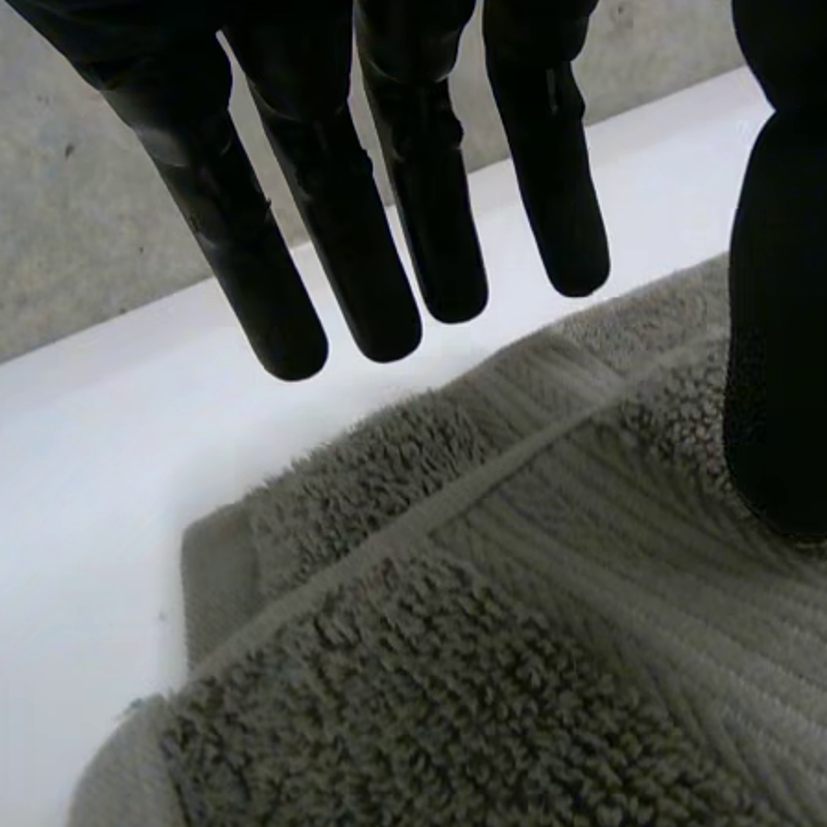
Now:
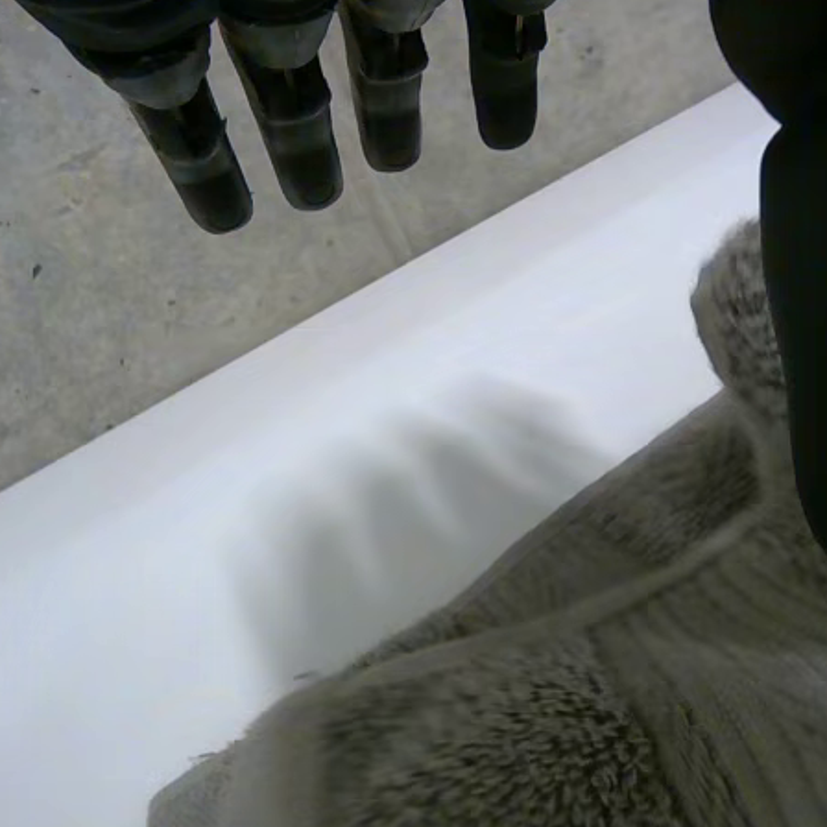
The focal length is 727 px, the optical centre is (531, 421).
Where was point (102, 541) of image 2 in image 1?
[113, 397]
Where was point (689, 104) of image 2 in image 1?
[712, 75]
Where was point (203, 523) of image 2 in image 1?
[211, 386]
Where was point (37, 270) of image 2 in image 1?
[70, 150]
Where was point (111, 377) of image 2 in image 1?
[130, 263]
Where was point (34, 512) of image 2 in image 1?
[47, 374]
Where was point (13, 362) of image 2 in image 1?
[38, 236]
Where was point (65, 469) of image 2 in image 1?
[78, 343]
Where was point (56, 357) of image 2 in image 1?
[79, 236]
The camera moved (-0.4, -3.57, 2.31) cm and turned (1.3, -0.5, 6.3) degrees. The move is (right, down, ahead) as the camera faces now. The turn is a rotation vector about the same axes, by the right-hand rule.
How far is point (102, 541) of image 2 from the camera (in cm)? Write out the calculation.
Match in image 1: (113, 397)
Lens distortion: small
With the camera's turn undone = (113, 397) rotated by (-1.3, 0.5, -6.3) degrees = (122, 459)
Shift in y = 459 − 541 = -82 px
Pixels from centre = 459 − 421 = 38 px
Depth = (focal length × move down − pixels from centre × move ahead) ÷ shift = (727 × (-3.57) − 38 × 2.31) ÷ (-82) = (-2595.39 − 87.78) ÷ (-82) = -2683.17 ÷ (-82) = 32.7 cm
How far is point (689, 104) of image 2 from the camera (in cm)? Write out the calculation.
Match in image 1: (712, 75)
Lens distortion: small
With the camera's turn undone = (712, 75) rotated by (-1.3, 0.5, -6.3) degrees = (679, 76)
Shift in y = 76 − 104 = -28 px
Pixels from centre = 76 − 421 = -345 px
Depth = (focal length × move down − pixels from centre × move ahead) ÷ shift = (727 × (-3.57) − (-345) × 2.31) ÷ (-28) = (-2595.39 − (-796.95)) ÷ (-28) = -1798.44 ÷ (-28) = 64.2 cm
